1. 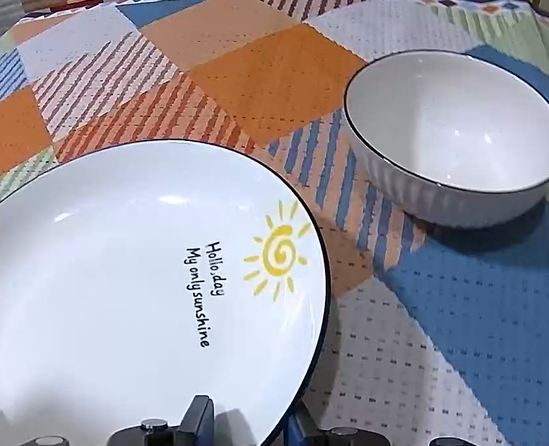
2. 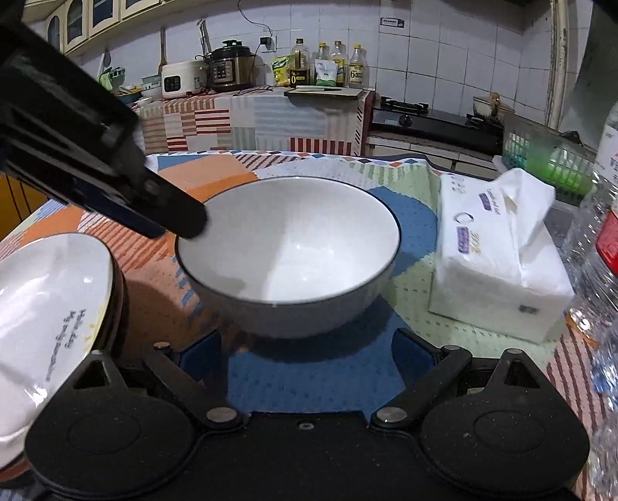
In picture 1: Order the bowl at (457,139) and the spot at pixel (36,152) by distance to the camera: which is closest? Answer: The bowl at (457,139)
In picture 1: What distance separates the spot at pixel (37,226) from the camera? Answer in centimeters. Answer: 22.3 cm
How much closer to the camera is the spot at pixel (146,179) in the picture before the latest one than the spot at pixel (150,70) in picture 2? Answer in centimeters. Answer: 113.2 cm
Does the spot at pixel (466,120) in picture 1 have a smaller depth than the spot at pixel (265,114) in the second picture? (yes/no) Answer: Yes
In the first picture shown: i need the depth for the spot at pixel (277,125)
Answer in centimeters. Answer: 32.9 cm
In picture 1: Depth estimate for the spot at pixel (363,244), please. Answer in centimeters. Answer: 25.7 cm
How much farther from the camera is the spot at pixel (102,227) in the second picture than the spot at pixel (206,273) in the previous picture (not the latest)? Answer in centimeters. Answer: 6.8 cm
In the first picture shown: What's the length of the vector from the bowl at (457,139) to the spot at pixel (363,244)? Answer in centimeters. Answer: 9.4 cm
